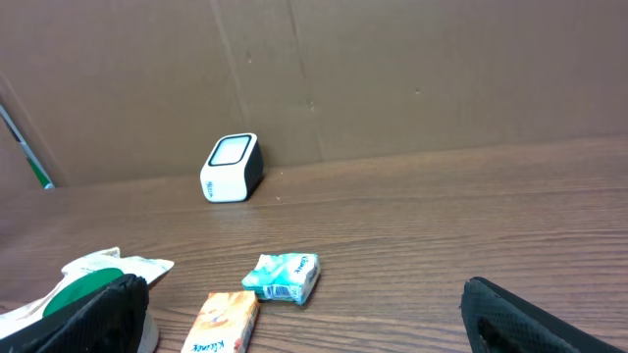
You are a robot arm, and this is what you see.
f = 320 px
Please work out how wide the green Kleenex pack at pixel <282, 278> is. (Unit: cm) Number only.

4.8

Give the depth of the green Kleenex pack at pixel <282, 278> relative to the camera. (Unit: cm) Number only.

32.6

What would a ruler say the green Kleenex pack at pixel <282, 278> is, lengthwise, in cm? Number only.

7.5

